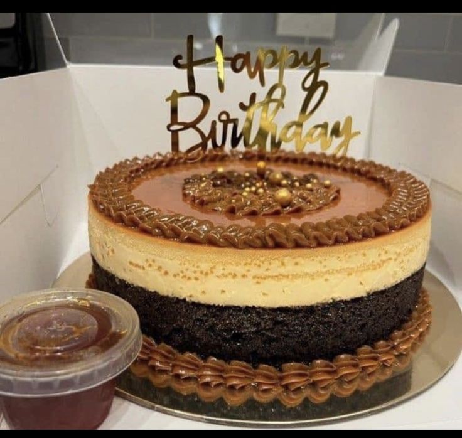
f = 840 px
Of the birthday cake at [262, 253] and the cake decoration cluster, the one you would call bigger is the birthday cake.
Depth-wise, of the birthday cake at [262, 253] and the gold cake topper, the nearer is the birthday cake.
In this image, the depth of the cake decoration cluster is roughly fifty-eight centimetres.
